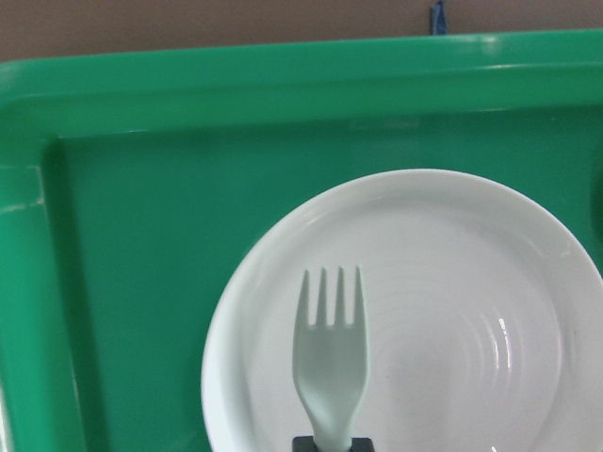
Does the spot at pixel 148,439 sit beyond the 400 mm mark from the camera? Answer yes or no. Answer: no
I'd like to know which is nearer the camera: the spot at pixel 455,121 or the spot at pixel 525,56. Answer: spot at pixel 525,56
What's the distance from my viewpoint to the spot at pixel 57,402, in millimeters? No need to be exact. Just the number. Answer: 185
Compare the depth of the spot at pixel 137,391 and the spot at pixel 26,314; which is closer to the camera? Answer: spot at pixel 26,314
How far would I have to move to get from the spot at pixel 26,314 to the spot at pixel 148,439 in a straight line, in millimeters? No need to be exact. Just the number. Answer: 80
i need the depth for the spot at pixel 478,289
I need it in millimeters. No need to be exact. Just the number. Answer: 205
I need the actual distance from the spot at pixel 57,402 to the spot at pixel 137,391, not the on-screen one. I need it in millimeters. No need to be exact. Just the number. Answer: 33
